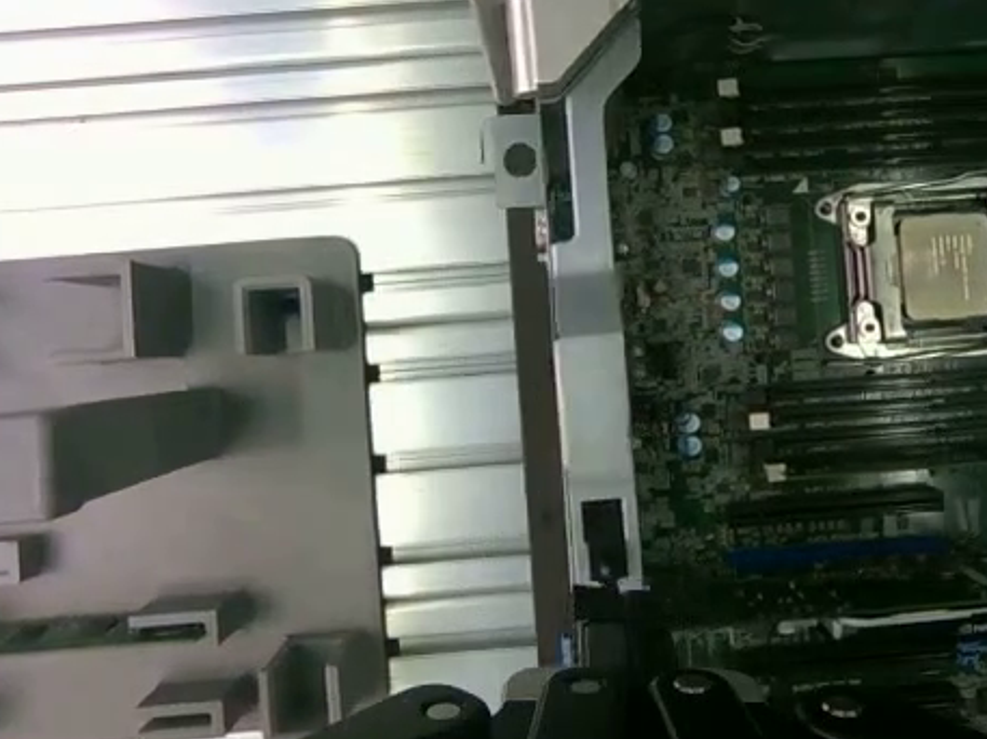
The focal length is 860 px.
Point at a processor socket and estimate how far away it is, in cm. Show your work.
Pixel: (944, 266)
Opposite edges: (934, 181), (946, 353)
Span in the image = sqrt((946 - 934)^2 + (353 - 181)^2) = 172 px
Physical span ≈ 7.2 cm
Depth = focal length * physical span / span in the image = 860 * 7.2 / 172 = 36.0 cm
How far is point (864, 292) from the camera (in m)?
0.355
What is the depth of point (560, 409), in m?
0.206
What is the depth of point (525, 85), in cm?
21.8
